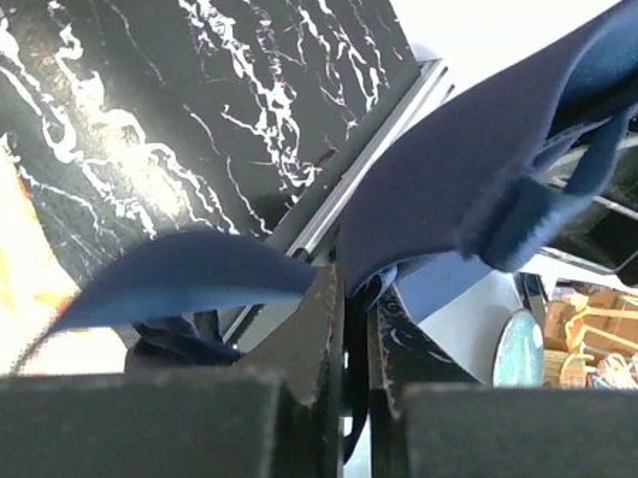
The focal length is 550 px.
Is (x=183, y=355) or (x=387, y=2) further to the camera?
(x=387, y=2)

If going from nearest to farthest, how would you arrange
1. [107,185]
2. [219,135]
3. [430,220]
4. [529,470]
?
1. [529,470]
2. [430,220]
3. [107,185]
4. [219,135]

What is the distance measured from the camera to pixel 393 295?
124 millimetres

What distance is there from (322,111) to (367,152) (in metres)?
0.09

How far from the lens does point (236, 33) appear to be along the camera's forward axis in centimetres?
50.4

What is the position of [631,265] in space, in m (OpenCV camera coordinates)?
(0.105, 0.009, 0.177)

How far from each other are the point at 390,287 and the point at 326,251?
0.47 metres

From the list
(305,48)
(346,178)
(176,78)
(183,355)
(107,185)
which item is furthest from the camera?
(346,178)

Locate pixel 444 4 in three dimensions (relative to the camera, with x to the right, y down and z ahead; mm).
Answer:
(166, -310, 703)

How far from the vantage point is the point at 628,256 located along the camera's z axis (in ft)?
0.58

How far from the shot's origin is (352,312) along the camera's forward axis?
0.12 meters

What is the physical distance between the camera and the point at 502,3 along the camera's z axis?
66.1 cm

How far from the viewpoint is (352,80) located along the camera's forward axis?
2.060 ft

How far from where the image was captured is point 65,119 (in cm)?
40.0

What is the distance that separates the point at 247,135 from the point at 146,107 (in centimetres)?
10.3

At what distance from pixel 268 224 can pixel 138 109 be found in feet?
0.54

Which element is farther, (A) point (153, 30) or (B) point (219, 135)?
(B) point (219, 135)

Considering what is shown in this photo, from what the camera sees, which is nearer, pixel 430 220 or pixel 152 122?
pixel 430 220

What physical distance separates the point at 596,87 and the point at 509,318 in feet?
2.81

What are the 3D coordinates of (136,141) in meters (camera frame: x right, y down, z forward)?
(-0.141, -0.077, 0.440)

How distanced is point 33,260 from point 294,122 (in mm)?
282

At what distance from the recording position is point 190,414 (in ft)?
0.14

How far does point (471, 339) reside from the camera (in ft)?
2.74
